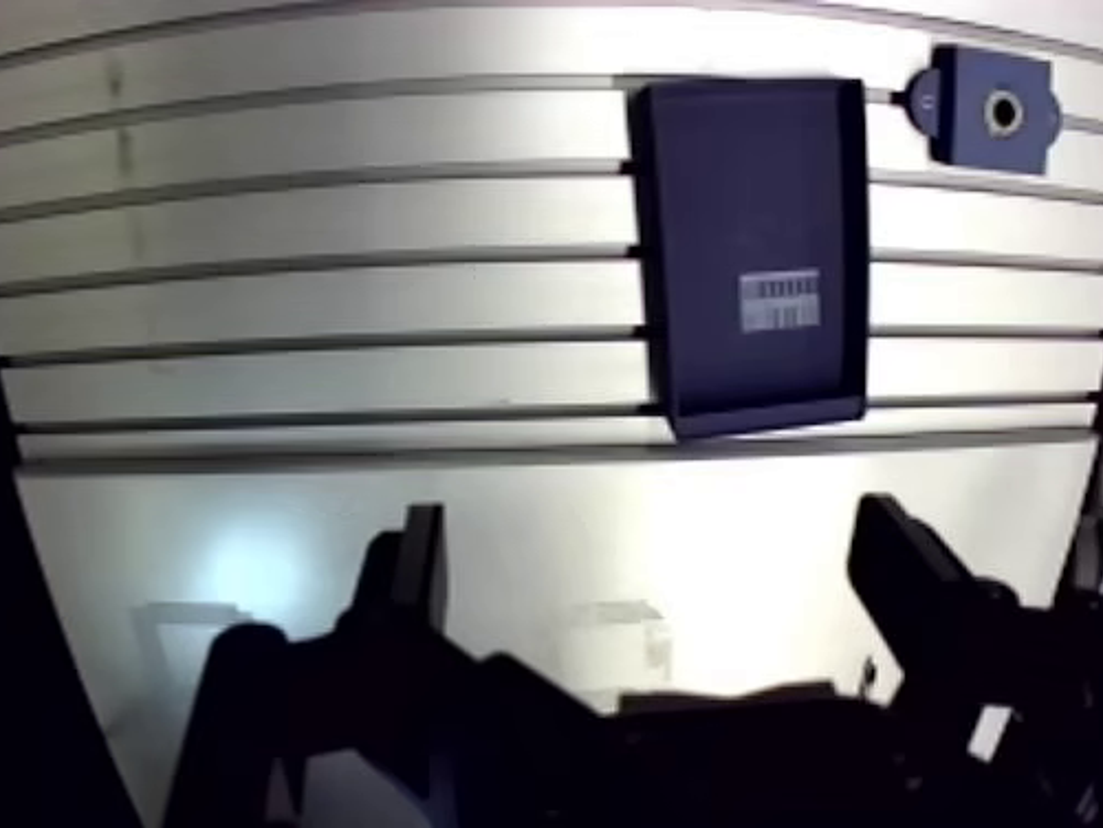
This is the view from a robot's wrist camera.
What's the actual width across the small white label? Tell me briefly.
Around 3.5 cm, I'd say.
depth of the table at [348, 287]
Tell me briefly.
Estimated at 49.1 cm.
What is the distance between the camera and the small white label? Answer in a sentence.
It's about 49.0 cm away.
